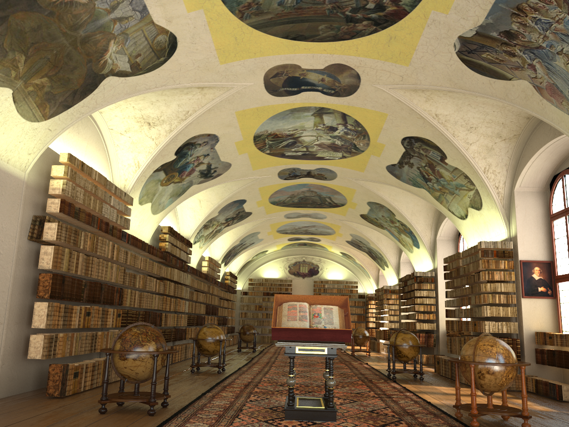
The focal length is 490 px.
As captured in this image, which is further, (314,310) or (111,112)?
(111,112)

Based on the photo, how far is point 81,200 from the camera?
34.9 ft

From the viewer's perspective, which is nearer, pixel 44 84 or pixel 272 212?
pixel 44 84

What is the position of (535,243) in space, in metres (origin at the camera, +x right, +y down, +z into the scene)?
(6.75, 0.55, 13.23)

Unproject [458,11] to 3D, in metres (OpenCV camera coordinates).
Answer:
(3.12, -3.79, 8.84)

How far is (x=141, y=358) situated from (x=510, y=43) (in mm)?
8473

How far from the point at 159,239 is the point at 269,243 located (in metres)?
18.2

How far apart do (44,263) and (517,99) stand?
1005 centimetres

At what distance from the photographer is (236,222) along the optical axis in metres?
25.6

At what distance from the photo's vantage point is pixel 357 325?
37.2 metres

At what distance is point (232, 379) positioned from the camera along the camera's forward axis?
12.8 m

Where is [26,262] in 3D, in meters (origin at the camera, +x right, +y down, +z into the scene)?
(-5.10, 0.78, 9.76)

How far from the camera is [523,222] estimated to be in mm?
13359

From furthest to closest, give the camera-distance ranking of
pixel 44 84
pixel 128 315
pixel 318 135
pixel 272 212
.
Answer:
pixel 272 212
pixel 318 135
pixel 128 315
pixel 44 84

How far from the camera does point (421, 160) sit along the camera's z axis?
50.6ft

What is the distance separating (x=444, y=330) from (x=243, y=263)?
19.2m

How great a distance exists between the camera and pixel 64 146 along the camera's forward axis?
36.7 feet

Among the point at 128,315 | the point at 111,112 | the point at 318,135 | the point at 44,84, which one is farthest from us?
the point at 318,135

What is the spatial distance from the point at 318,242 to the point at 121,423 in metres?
29.5

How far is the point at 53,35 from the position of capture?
26.5 feet

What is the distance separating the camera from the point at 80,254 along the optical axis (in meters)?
10.7

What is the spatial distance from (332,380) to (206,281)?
18799 mm

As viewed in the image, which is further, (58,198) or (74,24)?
(58,198)
